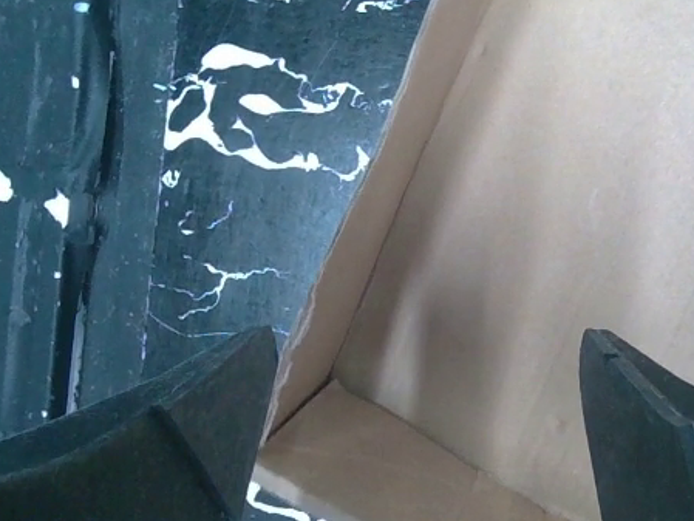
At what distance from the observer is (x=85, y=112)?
0.27 meters

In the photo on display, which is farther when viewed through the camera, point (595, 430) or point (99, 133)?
point (99, 133)

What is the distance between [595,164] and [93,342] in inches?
7.71

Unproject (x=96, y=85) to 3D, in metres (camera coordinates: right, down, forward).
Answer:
(-0.091, -0.065, 0.265)

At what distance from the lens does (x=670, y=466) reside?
0.272ft

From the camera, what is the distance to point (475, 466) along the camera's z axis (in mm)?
223

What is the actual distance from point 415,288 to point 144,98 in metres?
0.12

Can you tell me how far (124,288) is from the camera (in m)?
0.27

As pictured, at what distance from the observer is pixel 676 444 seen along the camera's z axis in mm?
81

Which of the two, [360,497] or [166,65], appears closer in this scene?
[360,497]

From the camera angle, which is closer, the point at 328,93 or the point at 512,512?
the point at 512,512

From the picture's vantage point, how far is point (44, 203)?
27.4cm

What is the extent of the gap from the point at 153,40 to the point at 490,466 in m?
0.19

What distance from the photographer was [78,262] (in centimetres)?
27.2

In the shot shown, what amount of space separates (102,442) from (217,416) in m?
0.03

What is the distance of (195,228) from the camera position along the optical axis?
25.1 centimetres

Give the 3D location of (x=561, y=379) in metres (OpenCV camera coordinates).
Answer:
(0.071, 0.039, 0.212)

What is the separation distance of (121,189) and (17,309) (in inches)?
2.53

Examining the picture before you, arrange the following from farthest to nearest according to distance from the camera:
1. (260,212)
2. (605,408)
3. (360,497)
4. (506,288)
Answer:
(260,212) > (506,288) > (360,497) > (605,408)

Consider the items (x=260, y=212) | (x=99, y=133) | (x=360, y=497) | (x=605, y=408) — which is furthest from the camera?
(x=99, y=133)

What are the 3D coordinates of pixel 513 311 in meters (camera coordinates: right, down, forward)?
(0.055, 0.017, 0.215)

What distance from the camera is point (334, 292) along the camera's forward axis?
207 millimetres

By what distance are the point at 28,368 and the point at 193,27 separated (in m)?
0.14
